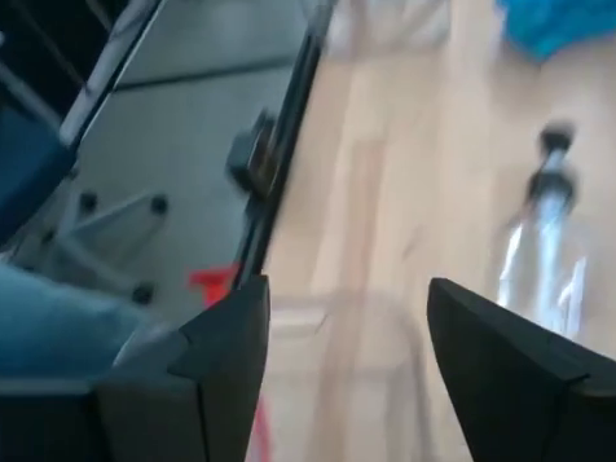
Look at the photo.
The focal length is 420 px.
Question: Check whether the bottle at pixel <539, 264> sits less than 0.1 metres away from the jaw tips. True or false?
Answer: False.

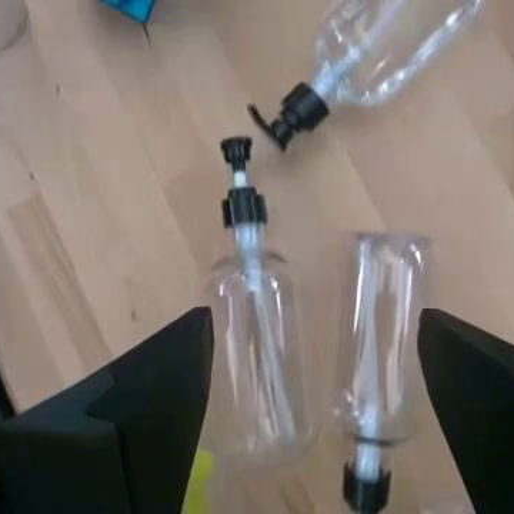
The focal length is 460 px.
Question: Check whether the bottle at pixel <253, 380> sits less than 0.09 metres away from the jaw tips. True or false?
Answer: False.

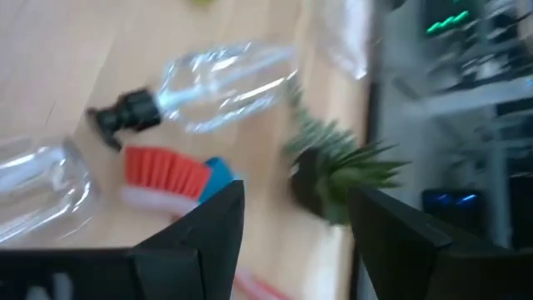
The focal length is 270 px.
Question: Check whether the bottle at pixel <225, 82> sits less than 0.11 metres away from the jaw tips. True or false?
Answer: False.

